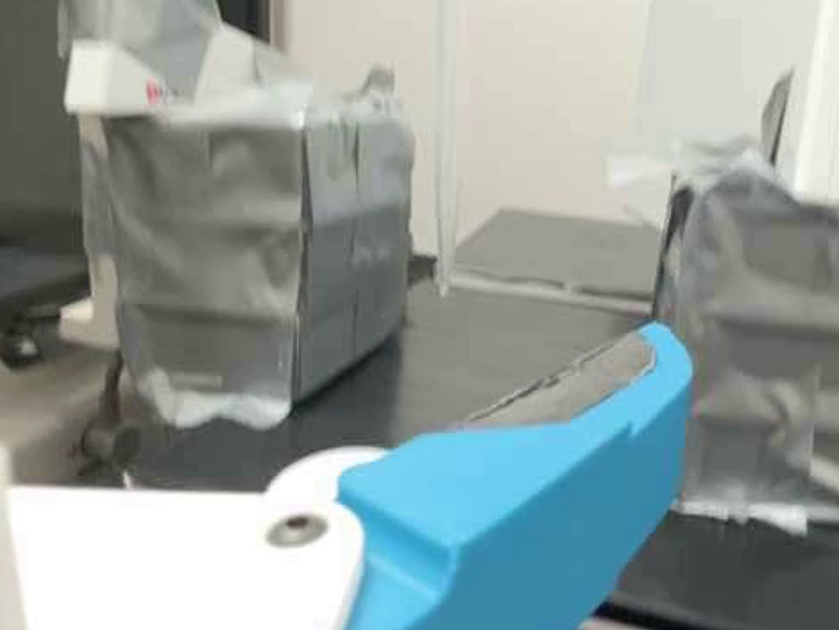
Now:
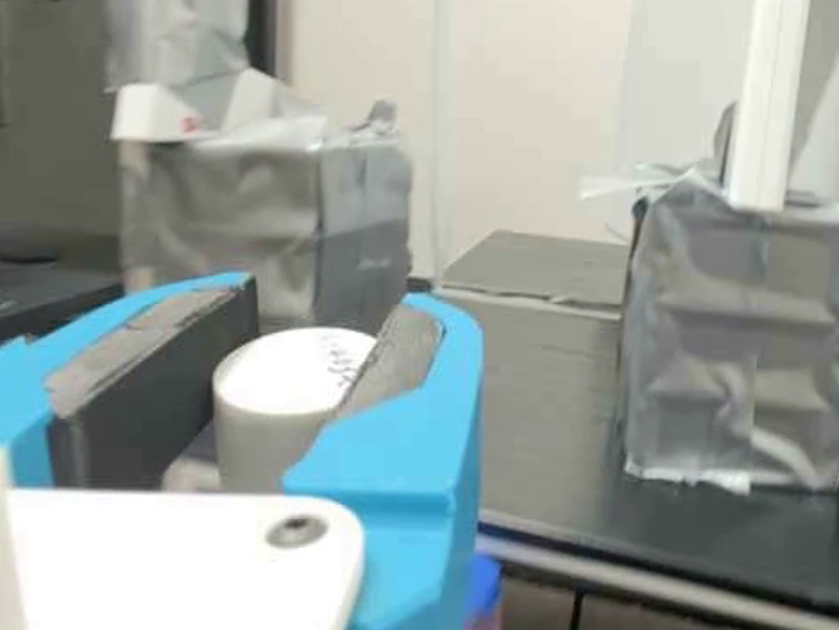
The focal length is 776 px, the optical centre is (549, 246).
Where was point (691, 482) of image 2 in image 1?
[739, 519]
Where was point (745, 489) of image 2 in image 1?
[801, 528]
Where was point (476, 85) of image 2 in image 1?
[484, 47]
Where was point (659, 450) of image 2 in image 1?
[701, 480]
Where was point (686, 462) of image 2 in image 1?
[731, 494]
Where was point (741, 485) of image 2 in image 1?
[797, 524]
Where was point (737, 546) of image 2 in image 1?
[801, 608]
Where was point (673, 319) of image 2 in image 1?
[722, 329]
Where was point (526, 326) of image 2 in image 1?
[540, 317]
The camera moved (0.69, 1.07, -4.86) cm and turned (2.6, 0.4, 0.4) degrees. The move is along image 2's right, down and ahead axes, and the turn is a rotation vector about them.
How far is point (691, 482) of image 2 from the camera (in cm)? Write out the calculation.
Match in image 1: (739, 519)
Lens distortion: small
With the camera's turn undone = (739, 519) rotated by (-2.6, -0.4, -0.4) degrees = (739, 557)
Disparity in y = 557 - 482 = 75 px
Pixels from centre = 557 - 246 = 311 px
Depth = (focal length * move down - pixels from centre * move ahead) / disparity = (776 * 1.07 - 311 * (-4.86)) / 75 = (830.32 - (-1511.46)) / 75 = 2341.78 / 75 = 31.2 cm
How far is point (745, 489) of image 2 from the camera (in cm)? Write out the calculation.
Match in image 1: (801, 528)
Lens distortion: small
With the camera's turn undone = (801, 528) rotated by (-2.6, -0.4, -0.4) degrees = (802, 566)
Disparity in y = 566 - 489 = 77 px
Pixels from centre = 566 - 246 = 320 px
Depth = (focal length * move down - pixels from centre * move ahead) / disparity = (776 * 1.07 - 320 * (-4.86)) / 77 = (830.32 - (-1555.2)) / 77 = 2385.52 / 77 = 31.0 cm
